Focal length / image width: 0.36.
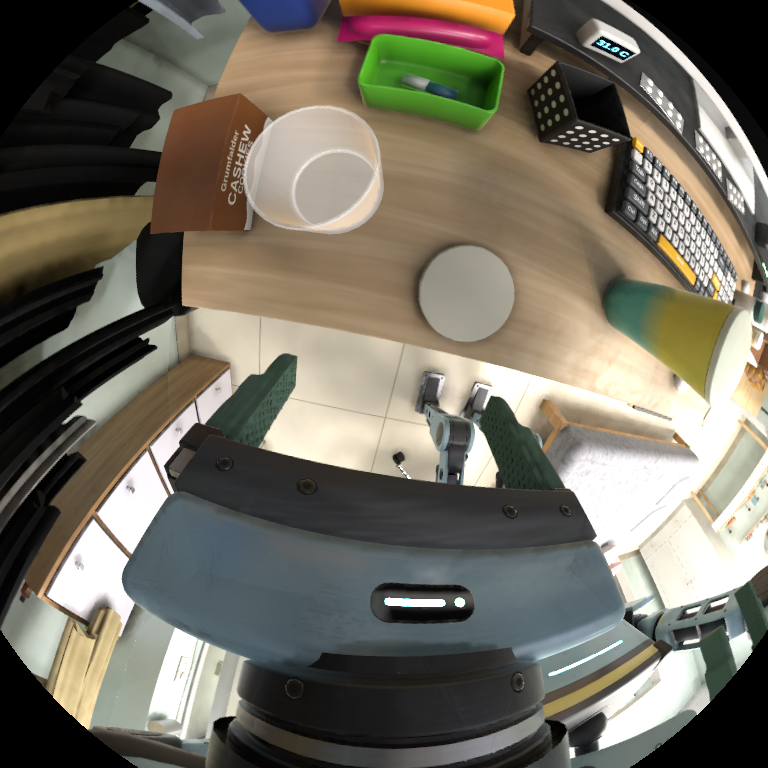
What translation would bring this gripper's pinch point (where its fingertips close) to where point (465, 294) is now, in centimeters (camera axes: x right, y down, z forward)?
(7.4, -9.2, 9.9)

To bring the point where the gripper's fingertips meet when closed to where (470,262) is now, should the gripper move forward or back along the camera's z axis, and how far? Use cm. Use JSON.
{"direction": "forward", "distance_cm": 8.4}

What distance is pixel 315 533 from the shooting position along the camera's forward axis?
4.7 centimetres

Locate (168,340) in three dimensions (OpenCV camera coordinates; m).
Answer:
(-0.928, -0.187, 0.919)

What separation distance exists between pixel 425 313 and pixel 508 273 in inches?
3.74

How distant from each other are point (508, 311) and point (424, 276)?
95mm

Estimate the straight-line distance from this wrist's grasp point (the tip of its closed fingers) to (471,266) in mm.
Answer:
165

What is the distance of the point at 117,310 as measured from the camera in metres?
0.587

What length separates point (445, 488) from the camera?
6.5 cm

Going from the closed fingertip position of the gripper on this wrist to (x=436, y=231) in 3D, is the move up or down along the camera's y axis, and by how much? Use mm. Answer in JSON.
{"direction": "up", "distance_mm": 152}

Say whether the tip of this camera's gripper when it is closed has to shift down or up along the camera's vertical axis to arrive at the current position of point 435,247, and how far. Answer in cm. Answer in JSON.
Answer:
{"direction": "up", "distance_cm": 13.7}

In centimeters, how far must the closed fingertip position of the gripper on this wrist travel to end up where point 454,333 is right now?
14.7

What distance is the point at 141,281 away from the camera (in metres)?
0.543

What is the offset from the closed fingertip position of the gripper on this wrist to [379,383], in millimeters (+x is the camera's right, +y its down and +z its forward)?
(-24, -6, 1001)

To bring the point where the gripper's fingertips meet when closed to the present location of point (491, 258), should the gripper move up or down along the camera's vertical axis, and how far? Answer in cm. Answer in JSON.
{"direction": "up", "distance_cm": 12.5}

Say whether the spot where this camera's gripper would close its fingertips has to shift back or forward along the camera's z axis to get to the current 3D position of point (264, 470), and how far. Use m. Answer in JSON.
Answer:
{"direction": "back", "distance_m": 0.095}

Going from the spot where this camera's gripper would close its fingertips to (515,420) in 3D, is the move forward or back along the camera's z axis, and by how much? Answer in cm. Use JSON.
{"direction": "back", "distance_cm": 2.2}

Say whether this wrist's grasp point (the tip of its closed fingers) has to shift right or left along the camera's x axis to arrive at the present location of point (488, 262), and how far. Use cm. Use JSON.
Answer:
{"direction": "right", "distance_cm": 9.6}

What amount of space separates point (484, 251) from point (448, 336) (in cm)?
9.4

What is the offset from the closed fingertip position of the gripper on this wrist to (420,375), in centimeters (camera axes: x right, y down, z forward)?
(14.5, -3.9, 97.7)
